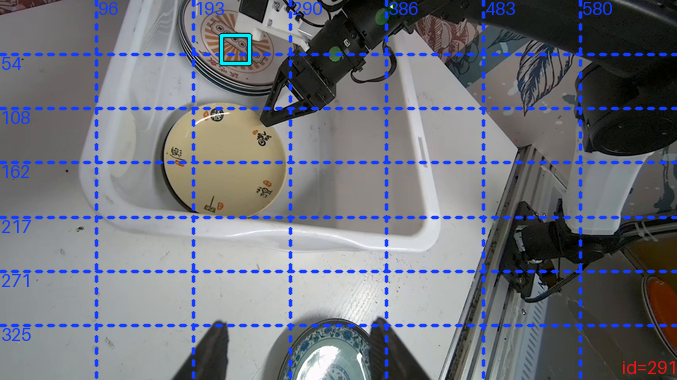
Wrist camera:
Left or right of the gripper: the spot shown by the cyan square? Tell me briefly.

My answer: left.

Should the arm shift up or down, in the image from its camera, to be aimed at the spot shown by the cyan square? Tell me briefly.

Go up.

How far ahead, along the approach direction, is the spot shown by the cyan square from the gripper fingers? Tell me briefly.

Something like 393 millimetres.

